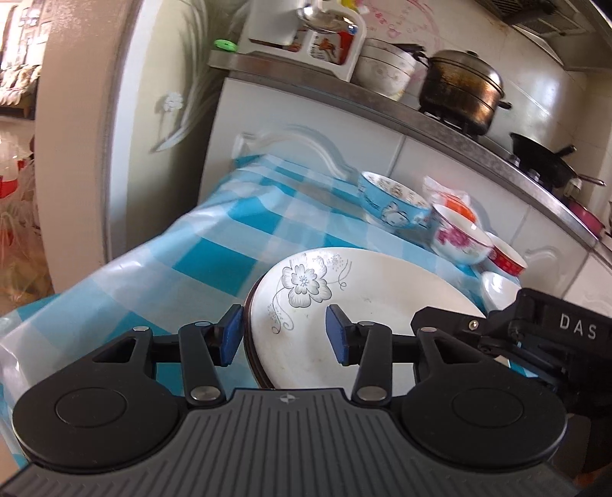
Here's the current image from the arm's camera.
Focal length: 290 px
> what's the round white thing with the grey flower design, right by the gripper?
a plate
> What's the z-distance of pixel (134, 209) from the camera? Round it.
Roughly 21 inches
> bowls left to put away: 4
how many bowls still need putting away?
4 bowls
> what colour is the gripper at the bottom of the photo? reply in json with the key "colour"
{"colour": "black"}
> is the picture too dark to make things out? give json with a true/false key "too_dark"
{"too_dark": false}
> How far off is the blue checked tablecloth at (214, 244) from whoever took this picture? Round it.
Roughly 10 inches
> I need the depth offset of the kitchen counter at (437, 133) relative to pixel (238, 288), please. Round it.
Roughly 11 inches
> How far back from the lens is the steel pot at (461, 90)? Round it.
Roughly 23 inches
